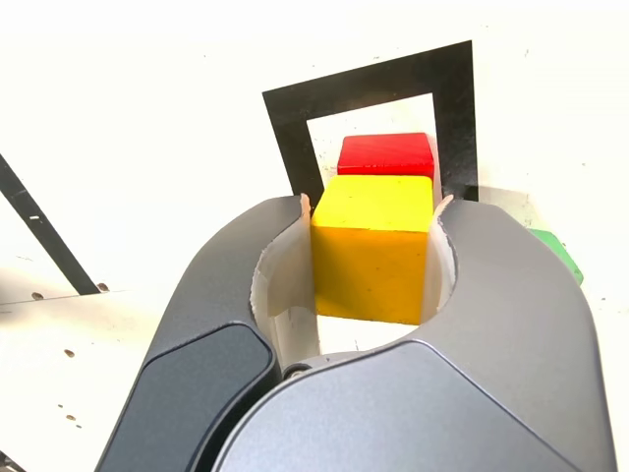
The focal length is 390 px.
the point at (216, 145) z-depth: 208 mm
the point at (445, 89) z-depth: 177 mm
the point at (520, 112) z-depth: 177 mm
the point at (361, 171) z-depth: 159 mm
